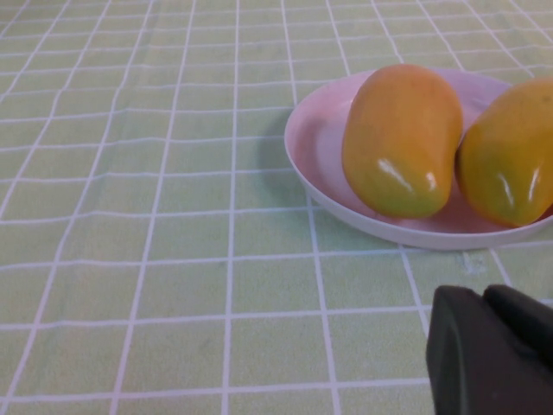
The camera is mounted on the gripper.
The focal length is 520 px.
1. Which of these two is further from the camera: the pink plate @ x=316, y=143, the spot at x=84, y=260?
The pink plate @ x=316, y=143, by depth.
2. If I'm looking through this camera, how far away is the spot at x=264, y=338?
The depth is 25.1cm.
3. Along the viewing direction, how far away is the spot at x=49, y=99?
The spot at x=49, y=99 sits about 43.4cm away.
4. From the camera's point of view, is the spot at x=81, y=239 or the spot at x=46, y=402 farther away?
My answer is the spot at x=81, y=239.
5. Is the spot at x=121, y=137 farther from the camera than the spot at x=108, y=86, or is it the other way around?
My answer is the spot at x=108, y=86.
